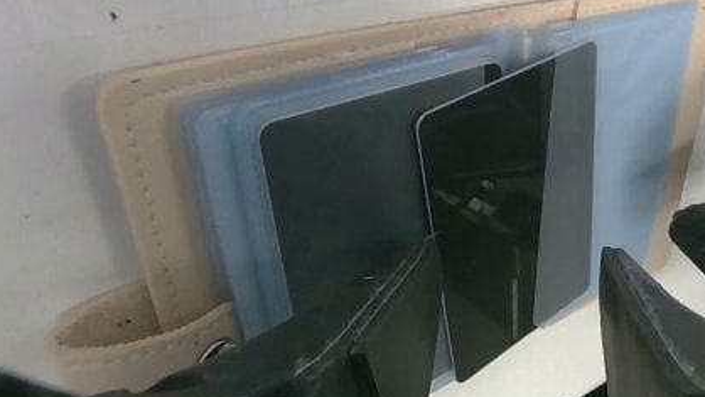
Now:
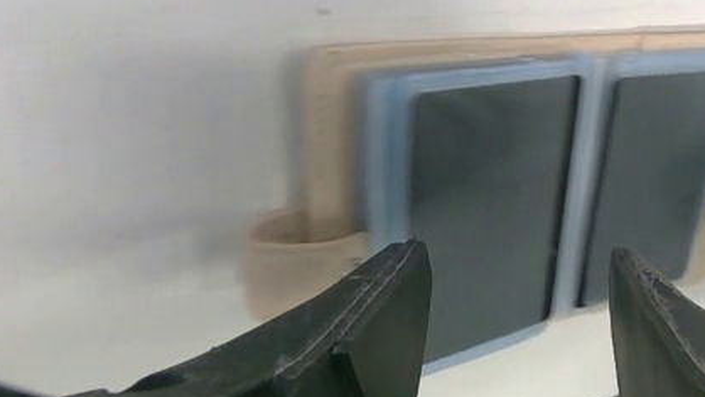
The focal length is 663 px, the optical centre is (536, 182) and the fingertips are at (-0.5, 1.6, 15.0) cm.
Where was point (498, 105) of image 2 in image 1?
[387, 117]
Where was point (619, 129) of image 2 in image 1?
[554, 118]
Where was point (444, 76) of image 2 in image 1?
[305, 94]
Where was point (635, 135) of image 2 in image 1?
[575, 123]
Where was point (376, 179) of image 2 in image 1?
[231, 237]
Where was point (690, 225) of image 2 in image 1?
[650, 208]
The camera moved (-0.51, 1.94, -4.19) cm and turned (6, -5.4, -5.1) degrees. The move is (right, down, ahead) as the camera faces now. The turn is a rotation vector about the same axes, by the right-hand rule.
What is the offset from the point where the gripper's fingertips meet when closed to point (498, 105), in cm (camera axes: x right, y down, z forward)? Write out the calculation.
Match in image 1: (387, 117)
Lens distortion: small
Corrected for the turn = (387, 117) rotated by (-6, 5.4, 5.1) degrees = (455, 177)
Parallax in y = 177 − 105 = 72 px
Pixels from centre = 177 − 182 = -5 px
Depth = (focal length × move down − pixels from centre × move ahead) / parallax = (663 × 1.94 − (-5) × (-4.19)) / 72 = (1286.22 − 20.95) / 72 = 1265.27 / 72 = 17.6 cm
Right of the camera = (x − centre x) × depth / focal length = (498 − 536) × 17.6 / 663 = -1.0 cm
Down from the camera = (y − centre y) × depth / focal length = (105 − 182) × 17.6 / 663 = -2.0 cm
Offset = (right, down, depth) − fingertips = (-1.0, -2.0, 17.6) − (-0.5, 1.6, 15.0) = (-0.5, -3.6, 2.6) cm
Between the fingers? no
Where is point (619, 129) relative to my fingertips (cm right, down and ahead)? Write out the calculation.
Match in image 1: (554, 118)
Lens distortion: small
Corrected for the turn = (554, 118) rotated by (-6, 5.4, 5.1) degrees = (619, 192)
Parallax in y = 192 − 129 = 63 px
Pixels from centre = 192 − 182 = 10 px
Depth = (focal length × move down − pixels from centre × move ahead) / parallax = (663 × 1.94 − 10 × (-4.19)) / 63 = (1286.22 − (-41.9)) / 63 = 1328.12 / 63 = 21.1 cm
Right of the camera = (x − centre x) × depth / focal length = (619 − 536) × 21.1 / 663 = 2.6 cm
Down from the camera = (y − centre y) × depth / focal length = (129 − 182) × 21.1 / 663 = -1.7 cm
Offset = (right, down, depth) − fingertips = (2.6, -1.7, 21.1) − (-0.5, 1.6, 15.0) = (3.1, -3.3, 6.1) cm
Between the fingers? no
